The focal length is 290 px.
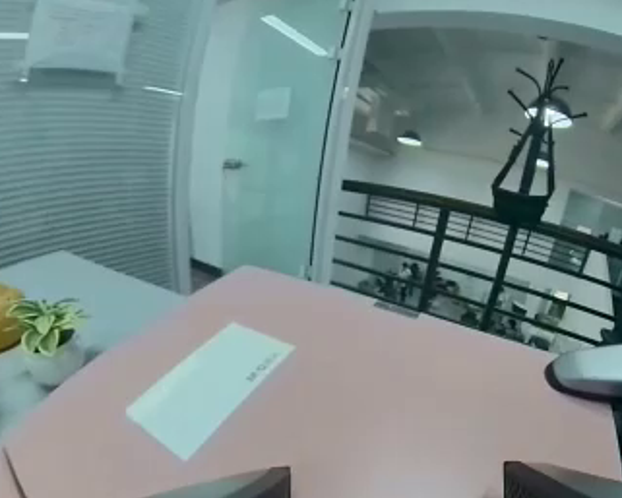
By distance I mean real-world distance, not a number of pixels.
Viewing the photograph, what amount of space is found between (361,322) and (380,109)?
541.3cm

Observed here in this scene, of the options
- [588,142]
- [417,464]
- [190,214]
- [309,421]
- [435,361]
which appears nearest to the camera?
[417,464]

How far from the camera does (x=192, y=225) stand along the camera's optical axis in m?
2.85

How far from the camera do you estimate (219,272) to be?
269.8 centimetres

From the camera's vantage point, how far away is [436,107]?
14.521 ft

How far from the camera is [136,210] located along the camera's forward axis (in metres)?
1.12

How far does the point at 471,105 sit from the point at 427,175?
1.34 metres

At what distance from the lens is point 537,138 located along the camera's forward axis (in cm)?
110.6

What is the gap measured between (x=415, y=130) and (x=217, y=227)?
12.247ft

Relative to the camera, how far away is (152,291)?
0.49 m

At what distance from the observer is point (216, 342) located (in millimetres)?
171

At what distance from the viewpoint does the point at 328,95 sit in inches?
72.16

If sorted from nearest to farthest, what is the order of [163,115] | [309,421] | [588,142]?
[309,421]
[163,115]
[588,142]

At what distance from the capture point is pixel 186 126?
3.850 feet

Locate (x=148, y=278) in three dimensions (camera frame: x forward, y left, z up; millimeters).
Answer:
(1195, 662, -92)

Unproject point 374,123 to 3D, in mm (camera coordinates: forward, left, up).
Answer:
(4839, -963, 2129)

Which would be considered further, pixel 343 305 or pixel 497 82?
pixel 497 82

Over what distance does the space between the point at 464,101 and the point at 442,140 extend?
70.4 centimetres

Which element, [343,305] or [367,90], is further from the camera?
[367,90]

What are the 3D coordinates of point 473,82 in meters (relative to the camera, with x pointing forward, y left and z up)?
(3.858, -2.217, 2.652)

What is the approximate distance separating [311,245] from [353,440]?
75.82 inches

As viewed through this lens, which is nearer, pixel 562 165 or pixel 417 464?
pixel 417 464

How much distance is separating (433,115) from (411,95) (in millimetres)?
475
